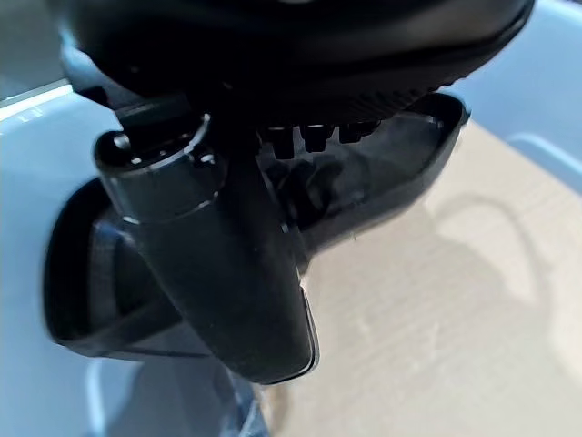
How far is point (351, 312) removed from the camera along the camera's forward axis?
0.499 ft

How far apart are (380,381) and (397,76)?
133mm

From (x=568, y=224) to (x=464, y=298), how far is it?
8.3 cm

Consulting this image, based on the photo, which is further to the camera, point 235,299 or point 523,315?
point 523,315

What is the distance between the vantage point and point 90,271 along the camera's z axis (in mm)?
173

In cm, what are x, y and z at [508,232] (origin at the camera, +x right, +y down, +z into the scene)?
(13.1, 0.3, 16.5)

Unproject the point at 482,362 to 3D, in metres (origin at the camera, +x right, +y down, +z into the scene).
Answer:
(0.091, 0.064, 0.130)

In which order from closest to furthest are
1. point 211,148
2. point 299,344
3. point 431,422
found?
point 211,148 < point 299,344 < point 431,422

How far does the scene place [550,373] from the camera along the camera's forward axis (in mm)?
123

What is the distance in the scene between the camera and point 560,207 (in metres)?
0.168

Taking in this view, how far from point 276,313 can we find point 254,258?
0.018 m

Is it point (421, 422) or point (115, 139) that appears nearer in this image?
point (115, 139)

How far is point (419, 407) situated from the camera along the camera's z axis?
0.407ft

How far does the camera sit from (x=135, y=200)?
0.048 metres

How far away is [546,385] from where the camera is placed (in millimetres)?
121

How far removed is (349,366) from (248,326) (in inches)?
3.60

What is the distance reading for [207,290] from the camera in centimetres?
6.1

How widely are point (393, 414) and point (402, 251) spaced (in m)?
0.085

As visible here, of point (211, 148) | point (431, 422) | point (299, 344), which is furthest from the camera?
point (431, 422)

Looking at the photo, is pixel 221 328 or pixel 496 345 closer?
pixel 221 328

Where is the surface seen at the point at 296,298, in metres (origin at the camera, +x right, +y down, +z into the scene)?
(0.001, 0.019, 0.075)

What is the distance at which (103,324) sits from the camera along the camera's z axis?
0.496 ft

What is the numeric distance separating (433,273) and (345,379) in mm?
77
